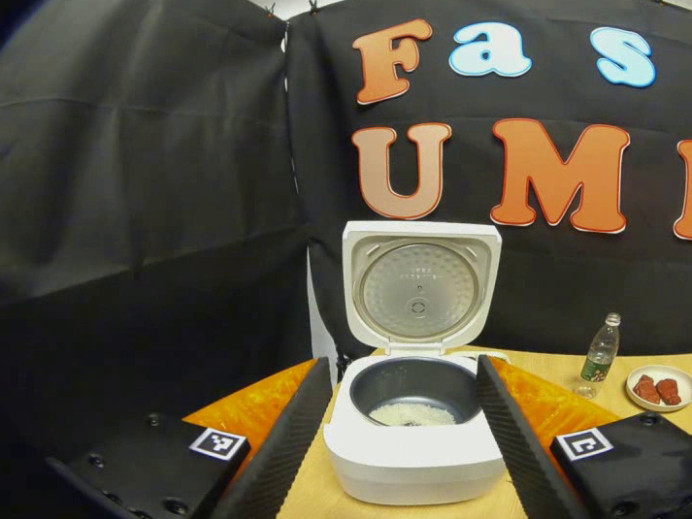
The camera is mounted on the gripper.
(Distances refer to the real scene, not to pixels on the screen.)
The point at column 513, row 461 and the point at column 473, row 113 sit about 0.876 m from each other.
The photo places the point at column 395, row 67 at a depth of 0.808 m.
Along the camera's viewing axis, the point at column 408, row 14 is 0.717 m out.
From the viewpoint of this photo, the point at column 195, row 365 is 0.754 m away.
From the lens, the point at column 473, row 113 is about 0.706 m away.
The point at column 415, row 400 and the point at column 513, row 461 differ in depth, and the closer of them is the point at column 513, row 461.
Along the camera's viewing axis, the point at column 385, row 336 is 0.552 m out.
